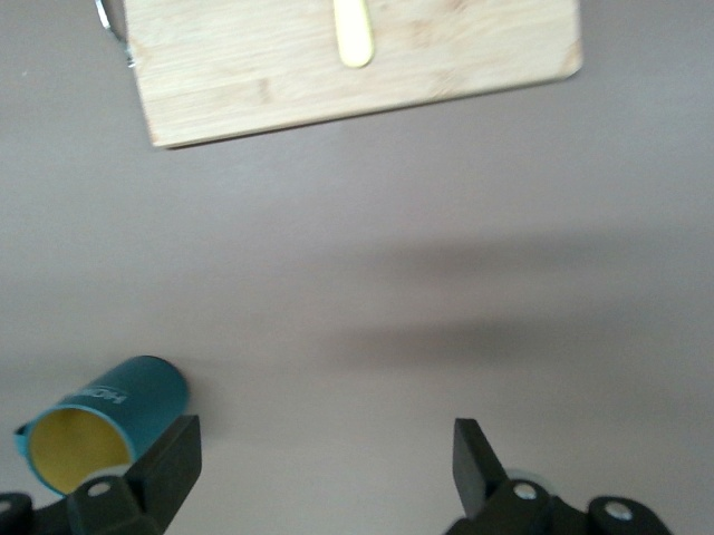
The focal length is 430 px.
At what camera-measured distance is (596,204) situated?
34.5 cm

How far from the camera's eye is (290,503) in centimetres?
41.8

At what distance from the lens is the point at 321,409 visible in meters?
0.396

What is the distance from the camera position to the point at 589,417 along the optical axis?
0.382 meters

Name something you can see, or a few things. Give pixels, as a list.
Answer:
- cup (103, 420)

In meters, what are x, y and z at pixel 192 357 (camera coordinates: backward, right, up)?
(-0.393, -0.153, -0.081)

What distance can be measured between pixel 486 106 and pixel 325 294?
0.659 ft

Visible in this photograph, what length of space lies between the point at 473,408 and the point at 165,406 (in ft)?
0.877

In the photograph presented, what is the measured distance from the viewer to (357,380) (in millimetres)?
388

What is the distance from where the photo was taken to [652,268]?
352 millimetres

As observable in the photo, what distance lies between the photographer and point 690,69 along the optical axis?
32.1cm

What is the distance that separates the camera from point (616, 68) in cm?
32.4

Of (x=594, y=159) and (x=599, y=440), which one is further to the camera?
(x=599, y=440)

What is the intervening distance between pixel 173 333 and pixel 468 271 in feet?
0.877

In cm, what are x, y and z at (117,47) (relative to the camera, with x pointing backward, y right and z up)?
(-34.3, -19.4, 17.8)

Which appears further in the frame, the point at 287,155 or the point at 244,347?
the point at 244,347

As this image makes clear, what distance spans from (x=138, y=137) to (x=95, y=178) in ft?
0.177

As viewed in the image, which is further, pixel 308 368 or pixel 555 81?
pixel 308 368
